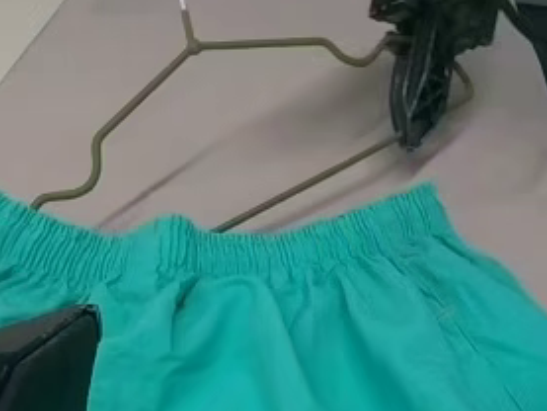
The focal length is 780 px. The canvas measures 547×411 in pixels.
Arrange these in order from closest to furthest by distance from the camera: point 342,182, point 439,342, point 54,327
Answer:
1. point 54,327
2. point 439,342
3. point 342,182

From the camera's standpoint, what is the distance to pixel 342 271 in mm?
341

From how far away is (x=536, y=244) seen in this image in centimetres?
38.7

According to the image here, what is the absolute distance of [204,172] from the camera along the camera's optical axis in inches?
17.80

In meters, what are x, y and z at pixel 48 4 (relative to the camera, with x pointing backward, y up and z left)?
(-0.696, 0.173, 0.195)

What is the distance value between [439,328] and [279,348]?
65 millimetres

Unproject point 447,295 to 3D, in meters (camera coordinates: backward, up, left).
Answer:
(-0.327, -0.038, -0.073)

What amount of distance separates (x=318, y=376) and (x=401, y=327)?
0.130ft

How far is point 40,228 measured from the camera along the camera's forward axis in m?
0.379

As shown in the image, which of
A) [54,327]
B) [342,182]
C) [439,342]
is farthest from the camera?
[342,182]

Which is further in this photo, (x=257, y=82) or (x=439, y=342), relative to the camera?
(x=257, y=82)

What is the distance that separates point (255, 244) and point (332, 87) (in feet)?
0.653

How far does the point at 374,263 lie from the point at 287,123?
17.7 cm

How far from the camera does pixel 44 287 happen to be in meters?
0.347

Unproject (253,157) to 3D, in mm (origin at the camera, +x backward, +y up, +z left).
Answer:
(-464, 28, 12)

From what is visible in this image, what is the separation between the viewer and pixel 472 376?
293mm

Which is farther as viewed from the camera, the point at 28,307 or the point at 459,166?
the point at 459,166

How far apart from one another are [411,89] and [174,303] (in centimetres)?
20.1

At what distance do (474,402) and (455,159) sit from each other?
0.656 ft

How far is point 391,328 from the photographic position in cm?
30.9

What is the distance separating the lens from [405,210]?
36.6cm

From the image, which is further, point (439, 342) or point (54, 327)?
point (439, 342)

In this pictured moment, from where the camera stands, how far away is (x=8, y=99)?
0.544 m
